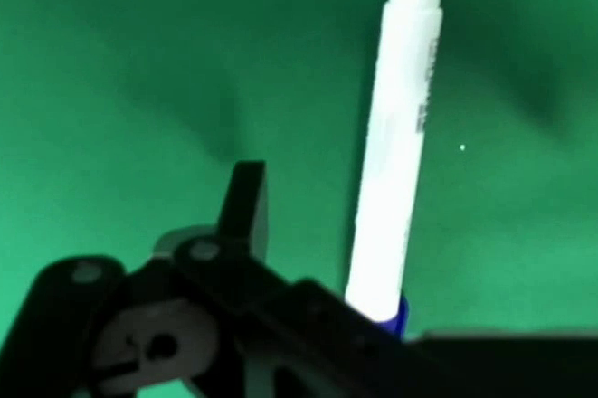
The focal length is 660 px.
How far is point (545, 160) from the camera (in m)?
0.197
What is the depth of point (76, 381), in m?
0.085
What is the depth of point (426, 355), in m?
0.082
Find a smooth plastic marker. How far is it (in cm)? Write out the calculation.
Location: (412, 15)
Endpoints: (366, 153), (420, 159)
Apparent size = √((420 − 366)² + (159 − 153)²) = 54 px
True size ≈ 1.5 cm
Distance = focal length × true size ÷ apparent size = 660 × 1.5 ÷ 54 = 18.3 cm
